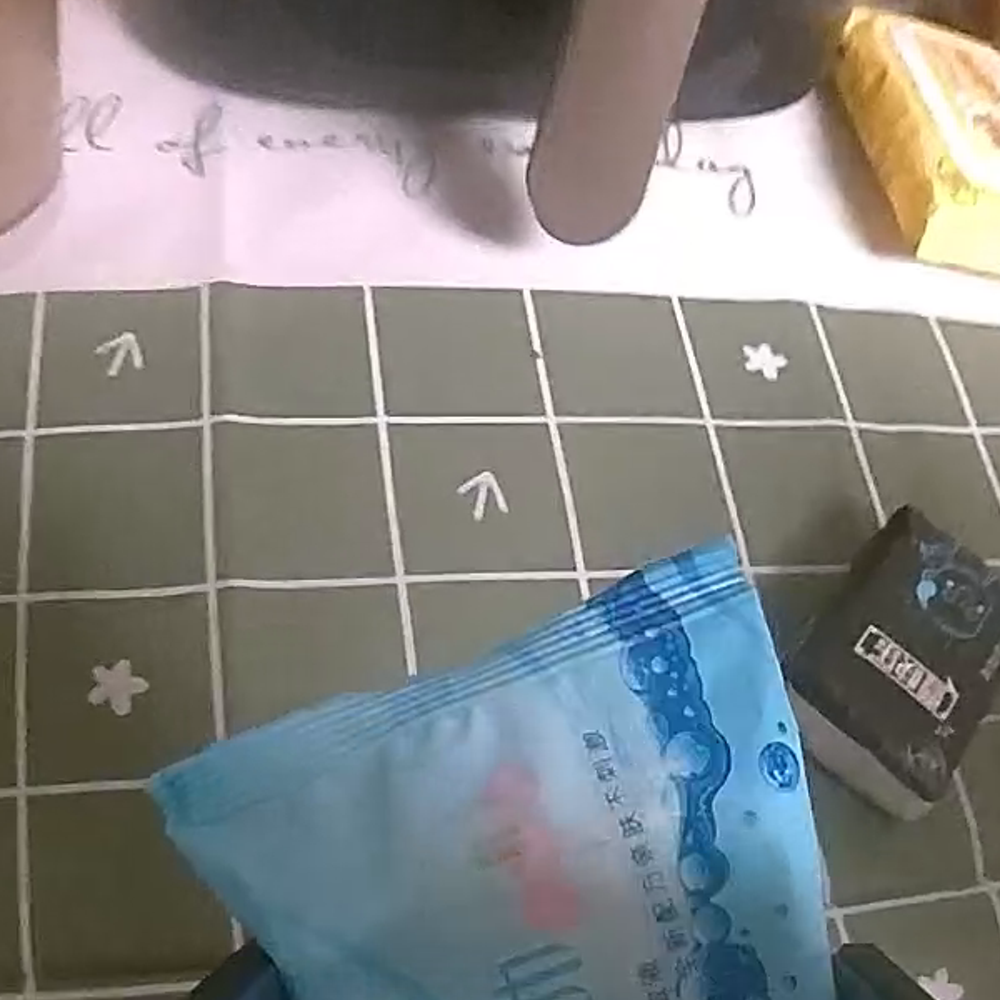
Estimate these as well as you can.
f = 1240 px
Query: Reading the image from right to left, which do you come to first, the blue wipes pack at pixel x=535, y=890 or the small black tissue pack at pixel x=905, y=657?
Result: The small black tissue pack.
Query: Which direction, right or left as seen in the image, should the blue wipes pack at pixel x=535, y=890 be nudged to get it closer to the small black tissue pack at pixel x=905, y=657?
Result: Right.
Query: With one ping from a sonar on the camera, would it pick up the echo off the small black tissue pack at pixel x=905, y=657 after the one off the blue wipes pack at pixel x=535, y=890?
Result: Yes.
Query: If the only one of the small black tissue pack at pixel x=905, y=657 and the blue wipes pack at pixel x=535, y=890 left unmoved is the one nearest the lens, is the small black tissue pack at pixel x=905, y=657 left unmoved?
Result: No.
